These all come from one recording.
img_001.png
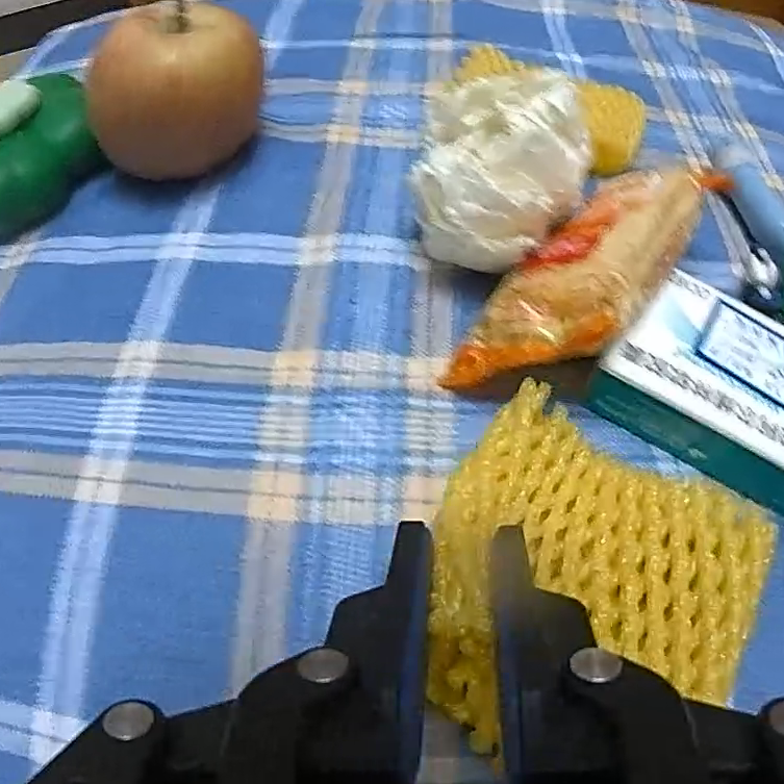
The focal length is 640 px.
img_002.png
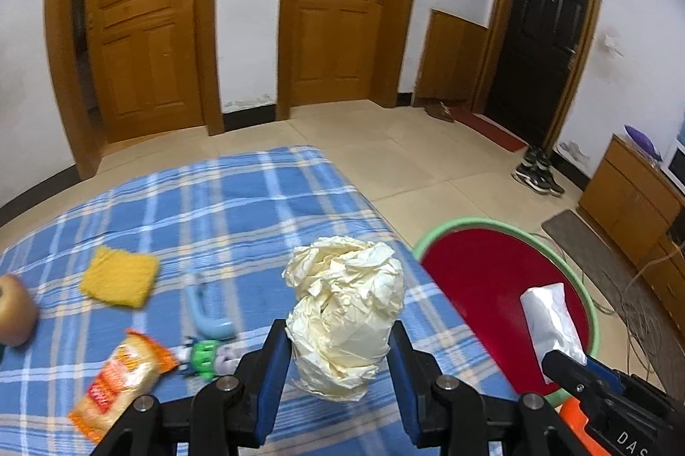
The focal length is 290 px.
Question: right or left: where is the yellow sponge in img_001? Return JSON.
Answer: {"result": "right"}

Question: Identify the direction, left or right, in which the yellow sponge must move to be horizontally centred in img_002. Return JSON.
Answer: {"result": "right"}

